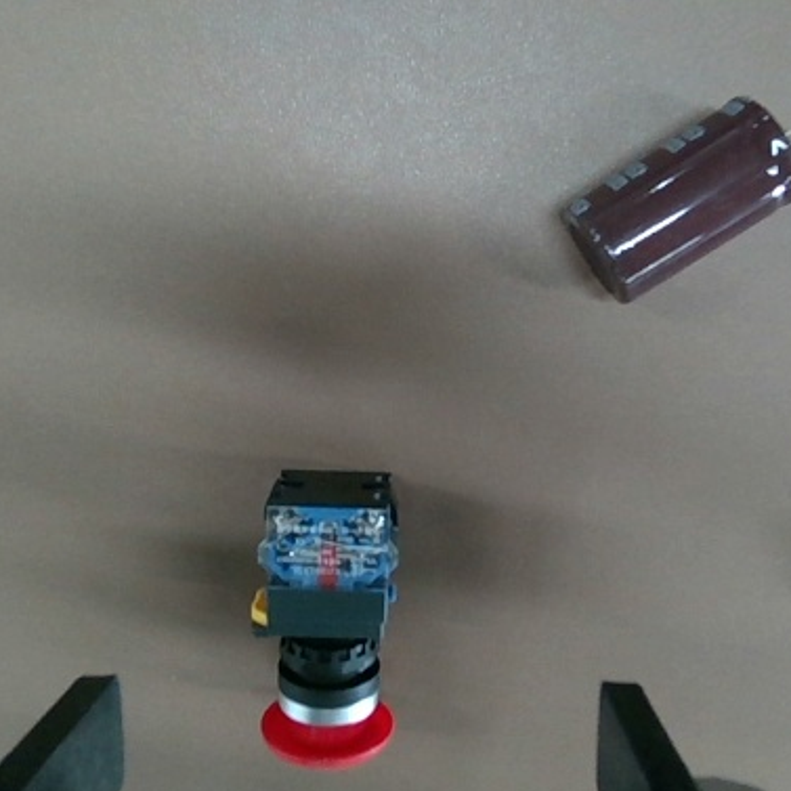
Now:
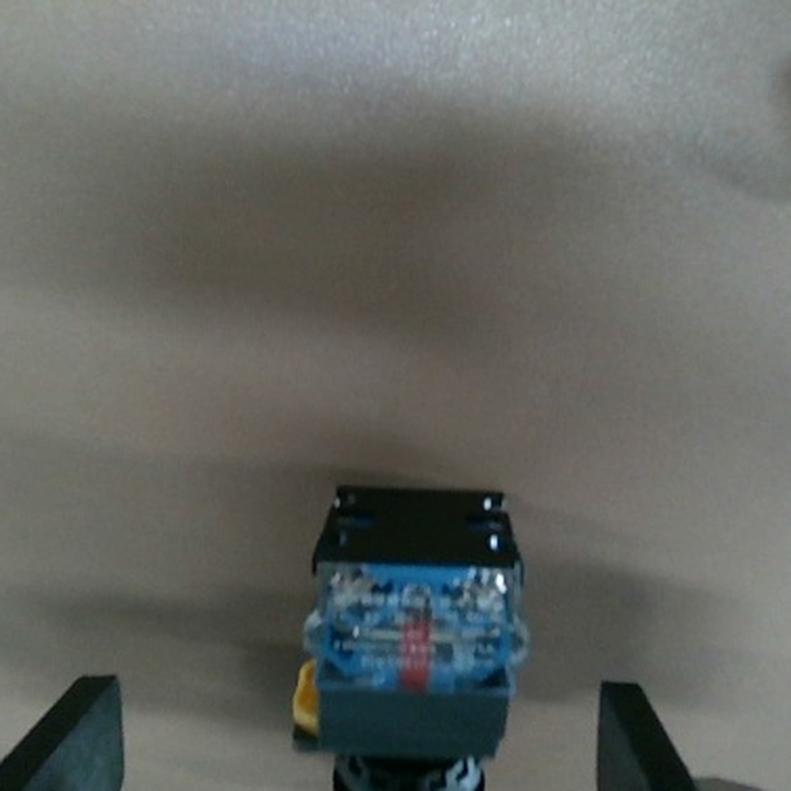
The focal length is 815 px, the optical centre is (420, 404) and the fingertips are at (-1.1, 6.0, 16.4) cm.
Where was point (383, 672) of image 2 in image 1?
[308, 578]
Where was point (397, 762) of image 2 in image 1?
[318, 641]
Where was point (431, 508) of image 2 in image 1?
[340, 477]
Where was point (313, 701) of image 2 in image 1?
[264, 603]
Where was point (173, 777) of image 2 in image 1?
[163, 679]
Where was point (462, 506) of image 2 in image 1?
[361, 478]
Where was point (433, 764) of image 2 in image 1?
[341, 643]
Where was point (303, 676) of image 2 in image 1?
[259, 590]
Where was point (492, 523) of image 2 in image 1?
[379, 488]
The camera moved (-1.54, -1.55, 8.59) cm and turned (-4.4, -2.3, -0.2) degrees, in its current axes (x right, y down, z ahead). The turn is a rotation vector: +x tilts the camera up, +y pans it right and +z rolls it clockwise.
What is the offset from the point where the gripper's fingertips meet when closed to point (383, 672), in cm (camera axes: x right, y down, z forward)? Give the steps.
Match in image 1: (308, 578)
Lens distortion: small
Corrected for the turn = (308, 578) rotated by (4.4, 2.3, 0.2) degrees = (342, 513)
Shift in y = 513 - 672 = -159 px
Pixels from centre = 513 - 404 = 109 px
Depth = (focal length * move down - pixels from centre * move ahead) / shift = (815 * (-1.55) - 109 * 8.59) / (-159) = (-1263.25 - 936.31) / (-159) = -2199.56 / (-159) = 13.8 cm
Right of the camera = (x - centre x) * depth / focal length = (383 - 420) * 13.8 / 815 = -0.6 cm
Down from the camera = (y - centre y) * depth / focal length = (672 - 404) * 13.8 / 815 = 4.5 cm
Offset = (right, down, depth) - fingertips = (-0.6, 4.5, 13.8) - (-1.1, 6.0, 16.4) = (0.5, -1.5, -2.6) cm
Between the fingers? maybe
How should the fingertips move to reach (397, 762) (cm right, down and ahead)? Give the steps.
Match in image 1: (318, 641)
Lens distortion: small
Corrected for the turn = (318, 641) rotated by (4.4, 2.3, 0.2) degrees = (352, 573)
Shift in y = 573 - 762 = -189 px
Pixels from centre = 573 - 404 = 169 px
Depth = (focal length * move down - pixels from centre * move ahead) / shift = (815 * (-1.55) - 169 * 8.59) / (-189) = (-1263.25 - 1451.71) / (-189) = -2714.96 / (-189) = 14.4 cm
Right of the camera = (x - centre x) * depth / focal length = (397 - 420) * 14.4 / 815 = -0.4 cm
Down from the camera = (y - centre y) * depth / focal length = (762 - 404) * 14.4 / 815 = 6.3 cm
Offset = (right, down, depth) - fingertips = (-0.4, 6.3, 14.4) - (-1.1, 6.0, 16.4) = (0.7, 0.3, -2.0) cm
Between the fingers? yes
